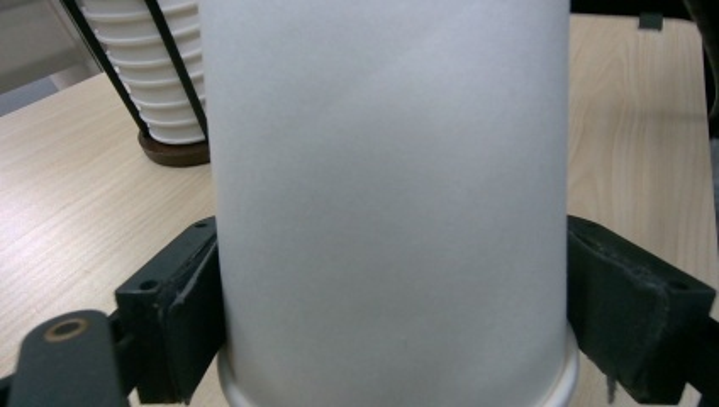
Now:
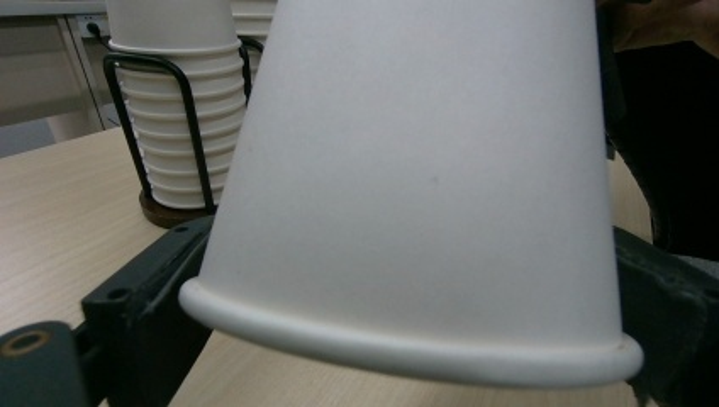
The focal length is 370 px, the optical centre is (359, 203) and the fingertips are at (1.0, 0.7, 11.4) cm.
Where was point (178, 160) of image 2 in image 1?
[166, 90]
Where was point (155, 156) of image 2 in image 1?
[142, 90]
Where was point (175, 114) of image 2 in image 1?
[152, 37]
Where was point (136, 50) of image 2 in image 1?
out of view
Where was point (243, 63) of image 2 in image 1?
out of view
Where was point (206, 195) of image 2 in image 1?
[202, 126]
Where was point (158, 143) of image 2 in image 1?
[142, 74]
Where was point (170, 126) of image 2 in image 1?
[149, 51]
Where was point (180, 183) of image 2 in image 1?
[174, 116]
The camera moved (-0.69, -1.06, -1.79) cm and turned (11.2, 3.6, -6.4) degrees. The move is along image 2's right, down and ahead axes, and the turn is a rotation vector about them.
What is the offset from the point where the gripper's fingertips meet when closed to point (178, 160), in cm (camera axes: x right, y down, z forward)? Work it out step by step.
Match in image 1: (166, 90)
Lens distortion: small
Corrected for the turn = (166, 90) rotated by (-11.2, -3.6, 6.4) degrees = (155, 141)
Disparity in x = 155 - 178 = -23 px
Pixels from centre = 155 - 359 = -204 px
Depth = (focal length · move right - pixels from centre · move ahead) / disparity = (370 · (-0.69) - (-204) · (-1.79)) / (-23) = (-255.3 - 365.16) / (-23) = -620.46 / (-23) = 27.0 cm
Right of the camera = (x - centre x) · depth / focal length = (178 - 359) · 27.0 / 370 = -13.2 cm
Down from the camera = (y - centre y) · depth / focal length = (160 - 203) · 27.0 / 370 = -3.1 cm
Offset = (right, down, depth) - fingertips = (-13.2, -3.1, 27.0) - (1.0, 0.7, 11.4) = (-14.2, -3.8, 15.6) cm
Is that point where the fingertips would close? no
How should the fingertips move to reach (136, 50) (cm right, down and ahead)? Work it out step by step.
Match in image 1: out of view, so can't triangulate
Depth by eye ≈ 22.8 cm
Right of the camera ≈ -13.9 cm
Down from the camera ≈ -9.6 cm
Offset = (right, down, depth) - fingertips = (-13.9, -9.6, 22.8) - (1.0, 0.7, 11.4) = (-14.9, -10.3, 11.4) cm
Is that point where the fingertips would close? no
